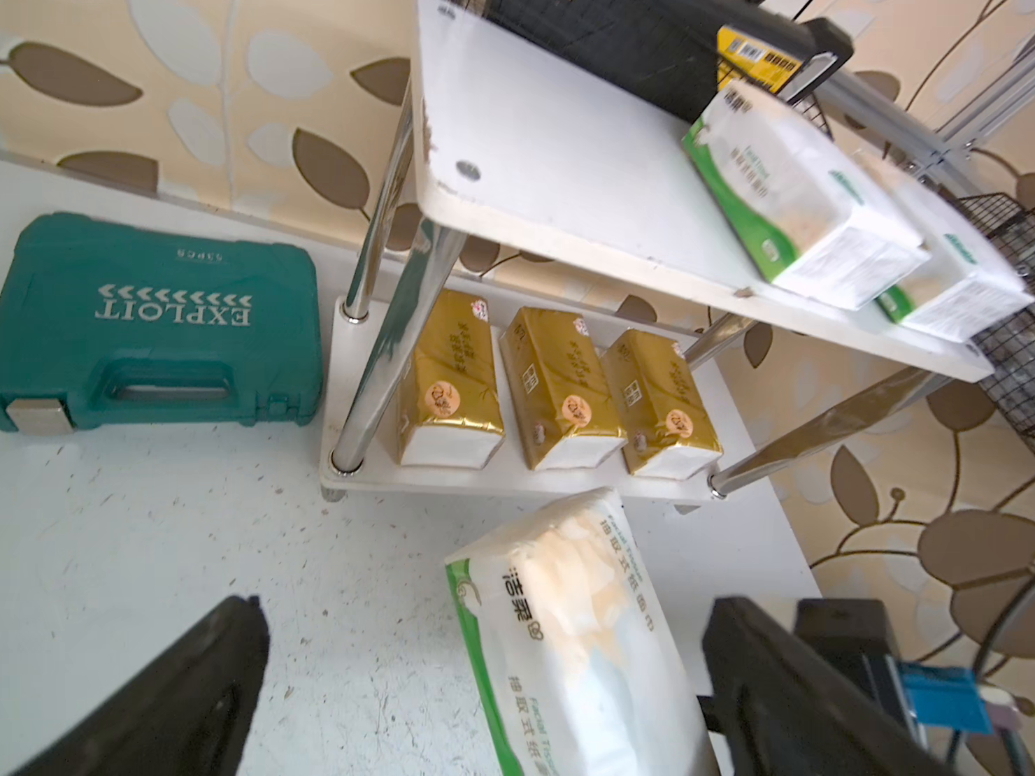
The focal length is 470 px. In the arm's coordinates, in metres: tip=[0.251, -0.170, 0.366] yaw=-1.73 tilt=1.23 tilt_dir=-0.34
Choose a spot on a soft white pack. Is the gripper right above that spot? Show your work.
Soft white pack: pixel (576, 663)
Where the gripper would land: (268, 742)
Gap right in the image ≈ 0.077 m
Gap up in the image ≈ 0.009 m
Image right, in the arm's axes = (cos(yaw), sin(yaw)) = (cos(-1.73), sin(-1.73)) = (-0.159, -0.987)
Image up, in the arm's axes = (-sin(yaw), cos(yaw)) = (0.987, -0.159)
Move = gap right × image right + gap up × image up = 0.077 × (-0.159, -0.987) + 0.009 × (0.987, -0.159) = (-0.003, -0.077) m
Target = tip + move = (0.251, -0.170) + (-0.003, -0.077) = (0.248, -0.247) m
Length of the move = √((-0.003)² + (-0.077)²) = 0.077 m
Lined up (within 0.02 m)? 0.077 ≥ 0.02, so no
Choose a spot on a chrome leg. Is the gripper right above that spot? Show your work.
Chrome leg: pixel (436, 247)
Where the gripper would land: (268, 742)
Gap right in the image ≈ -0.007 m (as if seen from straight overhead; perspective puts the point's pixel right of the landing spot)
Gap up in the image ≈ 0.159 m
Image right, in the arm's axes = (cos(yaw), sin(yaw)) = (cos(-1.73), sin(-1.73)) = (-0.159, -0.987)
Image up, in the arm's axes = (-sin(yaw), cos(yaw)) = (0.987, -0.159)
Move = gap right × image right + gap up × image up = -0.007 × (-0.159, -0.987) + 0.159 × (0.987, -0.159) = (0.158, -0.018) m
Target = tip + move = (0.251, -0.170) + (0.158, -0.018) = (0.409, -0.188) m
Length of the move = √(0.158² + (-0.018)²) = 0.159 m
Lined up (within 0.02 m)? 0.159 ≥ 0.02, so no
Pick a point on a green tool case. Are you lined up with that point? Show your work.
Green tool case: pixel (143, 326)
Where the gripper would land: (268, 742)
Gap right in the image ≈ -0.185 m
Gap up in the image ≈ 0.260 m
Image right, in the arm's axes = (cos(yaw), sin(yaw)) = (cos(-1.73), sin(-1.73)) = (-0.159, -0.987)
Image up, in the arm's axes = (-sin(yaw), cos(yaw)) = (0.987, -0.159)
Move = gap right × image right + gap up × image up = -0.185 × (-0.159, -0.987) + 0.260 × (0.987, -0.159) = (0.286, 0.141) m
Target = tip + move = (0.251, -0.170) + (0.286, 0.141) = (0.537, -0.029) m
Length of the move = √(0.286² + 0.141²) = 0.319 m
Lined up (within 0.02 m)? 0.319 ≥ 0.02, so no
